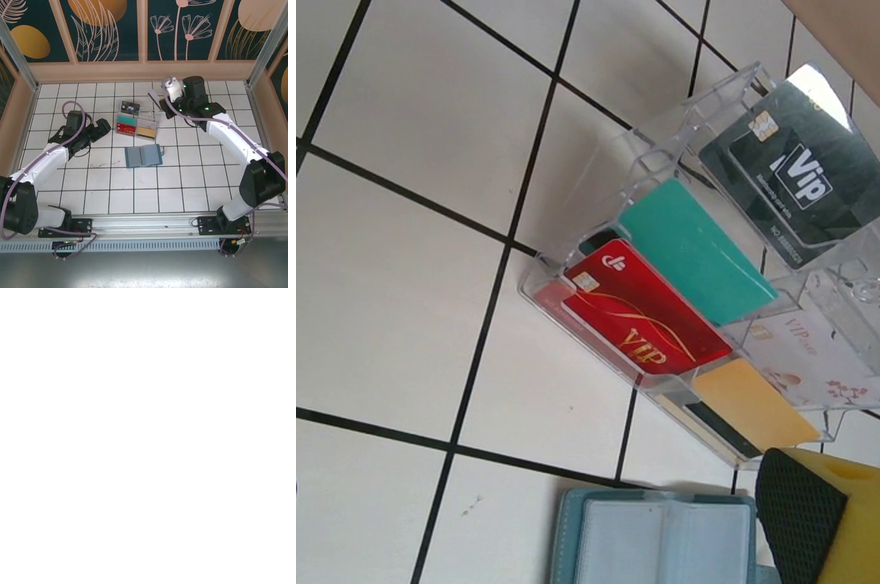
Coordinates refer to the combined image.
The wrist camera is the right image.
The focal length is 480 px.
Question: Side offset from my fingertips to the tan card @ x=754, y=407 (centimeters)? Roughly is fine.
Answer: The side-to-side move that centers the gripper on the tan card @ x=754, y=407 is 13 cm to the right.

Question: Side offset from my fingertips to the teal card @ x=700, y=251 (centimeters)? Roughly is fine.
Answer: The side-to-side move that centers the gripper on the teal card @ x=700, y=251 is 8 cm to the right.

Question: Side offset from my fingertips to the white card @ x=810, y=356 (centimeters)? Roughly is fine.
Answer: The side-to-side move that centers the gripper on the white card @ x=810, y=356 is 15 cm to the right.

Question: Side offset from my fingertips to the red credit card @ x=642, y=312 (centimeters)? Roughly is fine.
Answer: The side-to-side move that centers the gripper on the red credit card @ x=642, y=312 is 6 cm to the right.

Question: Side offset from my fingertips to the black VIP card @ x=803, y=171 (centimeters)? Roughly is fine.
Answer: The side-to-side move that centers the gripper on the black VIP card @ x=803, y=171 is 12 cm to the right.

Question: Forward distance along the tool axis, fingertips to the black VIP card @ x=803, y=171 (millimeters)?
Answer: The along-axis distance from the fingertips to the black VIP card @ x=803, y=171 works out to 146 mm.

